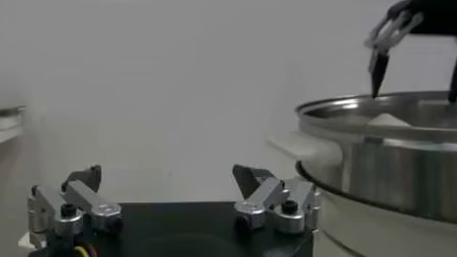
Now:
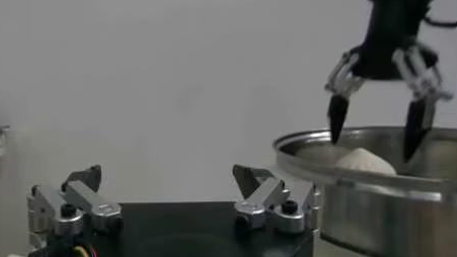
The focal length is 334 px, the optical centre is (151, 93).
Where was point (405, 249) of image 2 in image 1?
[439, 204]
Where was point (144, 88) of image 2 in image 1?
[158, 64]
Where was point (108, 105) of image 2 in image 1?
[122, 82]
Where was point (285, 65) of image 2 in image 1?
[301, 36]
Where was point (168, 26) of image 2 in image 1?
[181, 0]
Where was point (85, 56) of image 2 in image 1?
[97, 33]
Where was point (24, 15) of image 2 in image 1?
out of view
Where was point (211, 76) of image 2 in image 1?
[225, 49]
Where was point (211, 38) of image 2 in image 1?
[225, 11]
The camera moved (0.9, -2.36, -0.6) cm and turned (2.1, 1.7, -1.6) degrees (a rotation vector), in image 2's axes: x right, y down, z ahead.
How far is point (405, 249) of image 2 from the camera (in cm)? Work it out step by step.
Same point in image 1: (439, 204)
Lens distortion: too large to triangulate
Depth ≈ 26.3 cm
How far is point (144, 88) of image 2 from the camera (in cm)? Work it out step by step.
Same point in image 1: (158, 64)
Lens distortion: small
Without the rotation = (158, 64) rotated by (-2.1, -1.7, 1.6) degrees = (149, 76)
Disparity in y = 76 − 88 = -12 px
Pixels from centre = 76 − 93 = -17 px
Depth = (focal length × move down − pixels from centre × move ahead) / disparity = (334 × (-2.36) − (-17) × (-0.6)) / (-12) = (-788.24 − 10.2) / (-12) = -798.44 / (-12) = 66.5 cm
